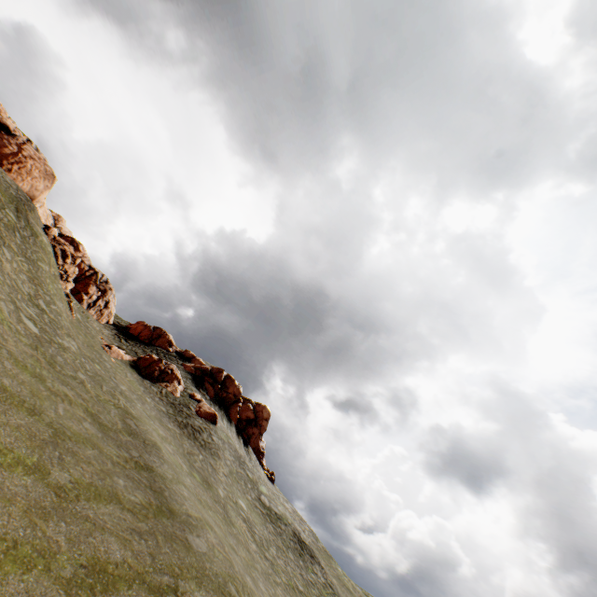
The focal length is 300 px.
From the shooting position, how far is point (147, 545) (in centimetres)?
1012

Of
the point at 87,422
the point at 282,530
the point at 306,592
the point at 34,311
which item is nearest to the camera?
the point at 87,422

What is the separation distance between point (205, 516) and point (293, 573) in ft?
42.2

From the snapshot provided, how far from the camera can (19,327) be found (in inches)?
626

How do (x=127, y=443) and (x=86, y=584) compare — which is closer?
(x=86, y=584)

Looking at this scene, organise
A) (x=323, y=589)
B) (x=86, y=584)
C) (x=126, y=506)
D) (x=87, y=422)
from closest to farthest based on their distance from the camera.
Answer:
(x=86, y=584)
(x=126, y=506)
(x=87, y=422)
(x=323, y=589)

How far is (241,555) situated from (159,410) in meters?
15.1

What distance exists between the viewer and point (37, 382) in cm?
1330

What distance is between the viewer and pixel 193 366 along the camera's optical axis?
143ft

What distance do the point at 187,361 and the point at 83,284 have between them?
17620 mm

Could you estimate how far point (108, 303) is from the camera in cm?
4172

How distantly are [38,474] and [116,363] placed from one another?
77.0ft

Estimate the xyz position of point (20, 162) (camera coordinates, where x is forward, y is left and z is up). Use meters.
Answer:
(34.31, 32.01, 15.60)

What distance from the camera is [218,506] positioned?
20297 mm

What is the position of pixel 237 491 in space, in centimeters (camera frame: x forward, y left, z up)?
(2639, 540, -1703)

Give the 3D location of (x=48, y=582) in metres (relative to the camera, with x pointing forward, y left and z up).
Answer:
(6.57, 5.50, -6.26)

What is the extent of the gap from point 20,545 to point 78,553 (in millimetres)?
1669

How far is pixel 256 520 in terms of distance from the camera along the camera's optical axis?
25016 mm

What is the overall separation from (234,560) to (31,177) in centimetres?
4469

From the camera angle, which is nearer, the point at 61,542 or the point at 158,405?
the point at 61,542

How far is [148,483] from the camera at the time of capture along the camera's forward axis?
45.2 ft

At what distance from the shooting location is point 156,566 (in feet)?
31.3

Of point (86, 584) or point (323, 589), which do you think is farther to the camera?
point (323, 589)
